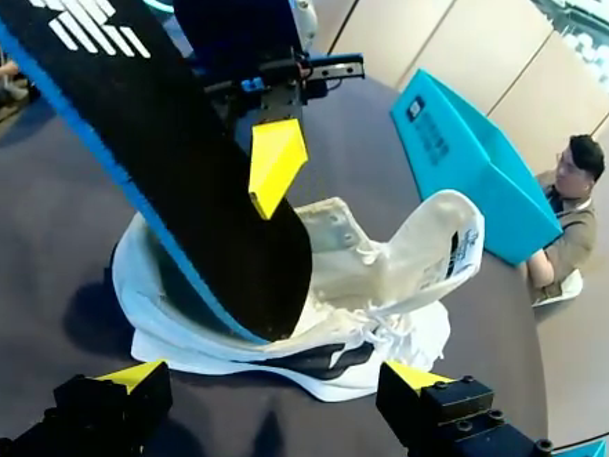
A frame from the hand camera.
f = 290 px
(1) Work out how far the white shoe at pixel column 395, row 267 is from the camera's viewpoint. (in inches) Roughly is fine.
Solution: about 7 in
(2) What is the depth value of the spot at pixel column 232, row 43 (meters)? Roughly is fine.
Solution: about 0.15 m
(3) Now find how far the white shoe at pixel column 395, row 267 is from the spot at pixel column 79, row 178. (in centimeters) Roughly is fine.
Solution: about 31 cm
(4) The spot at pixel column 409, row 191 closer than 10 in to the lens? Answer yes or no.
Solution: no
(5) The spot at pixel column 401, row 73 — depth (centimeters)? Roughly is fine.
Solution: about 187 cm
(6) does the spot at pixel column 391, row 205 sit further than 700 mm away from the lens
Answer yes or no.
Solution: no
